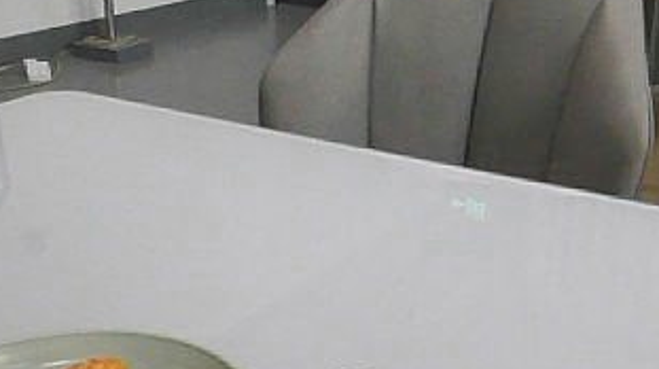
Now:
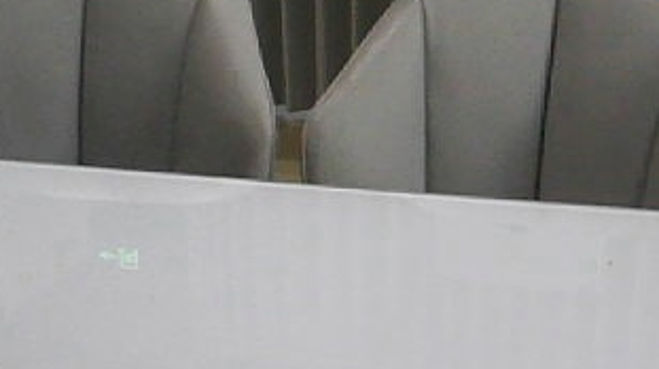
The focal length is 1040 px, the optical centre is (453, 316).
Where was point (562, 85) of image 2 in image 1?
out of view
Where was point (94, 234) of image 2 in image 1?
[485, 243]
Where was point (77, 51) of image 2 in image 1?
[478, 50]
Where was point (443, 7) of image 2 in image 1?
out of view
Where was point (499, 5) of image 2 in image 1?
out of view
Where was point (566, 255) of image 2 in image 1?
out of view
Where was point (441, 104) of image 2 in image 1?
out of view
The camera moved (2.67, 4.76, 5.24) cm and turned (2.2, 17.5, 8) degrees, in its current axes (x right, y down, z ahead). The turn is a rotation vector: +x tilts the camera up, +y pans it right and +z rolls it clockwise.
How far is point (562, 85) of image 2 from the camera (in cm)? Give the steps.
Same point in image 1: out of view, so can't triangulate
Depth: about 113.9 cm
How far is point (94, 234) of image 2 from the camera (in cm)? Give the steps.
Same point in image 1: (485, 243)
Lens distortion: small
Without the rotation = (485, 243) rotated by (-2.2, -17.5, -8) degrees = (153, 300)
Parallax in y = 300 - 234 = 66 px
Pixels from centre = 300 - 316 = -16 px
Depth = (focal length * move down - pixels from centre * move ahead) / parallax = (1040 * 4.76 - (-16) * 5.24) / 66 = (4950.4 - (-83.84)) / 66 = 5034.24 / 66 = 76.3 cm
